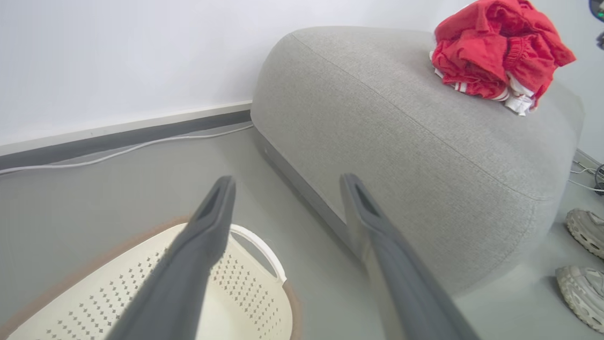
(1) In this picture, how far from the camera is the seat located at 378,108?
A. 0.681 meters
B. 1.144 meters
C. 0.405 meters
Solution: C
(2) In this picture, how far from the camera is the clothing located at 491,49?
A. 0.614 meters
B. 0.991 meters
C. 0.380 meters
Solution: C
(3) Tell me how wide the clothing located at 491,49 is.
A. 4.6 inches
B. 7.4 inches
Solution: B
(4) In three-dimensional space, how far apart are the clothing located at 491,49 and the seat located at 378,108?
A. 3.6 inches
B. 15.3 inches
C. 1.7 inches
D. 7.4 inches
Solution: D
